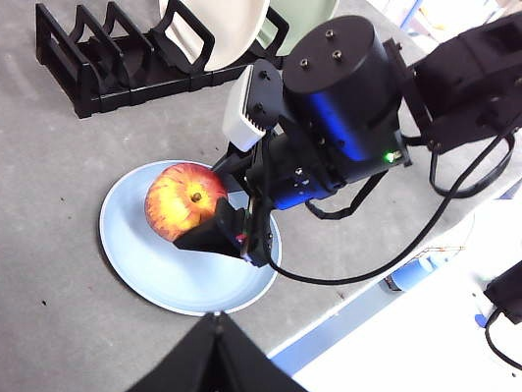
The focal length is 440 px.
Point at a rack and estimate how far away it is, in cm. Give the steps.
Location: (106, 73)
Endpoints: (38, 61), (276, 54)
Apparent size = sqrt((276 - 38)^2 + (61 - 54)^2) = 238 px
True size: about 34.1 cm
Distance from the camera = focal length * true size / apparent size = 440 * 34.1 / 238 = 63.0 cm
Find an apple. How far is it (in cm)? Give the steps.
Location: (181, 200)
Endpoints: (146, 218), (216, 176)
Apparent size = sqrt((216 - 146)^2 + (218 - 176)^2) = 82 px
True size: about 7.7 cm
Distance from the camera = focal length * true size / apparent size = 440 * 7.7 / 82 = 41.3 cm
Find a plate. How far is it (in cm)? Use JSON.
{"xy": [186, 282], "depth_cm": 46.0}
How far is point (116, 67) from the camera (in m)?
0.55
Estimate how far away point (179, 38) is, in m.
0.65
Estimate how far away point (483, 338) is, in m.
0.54
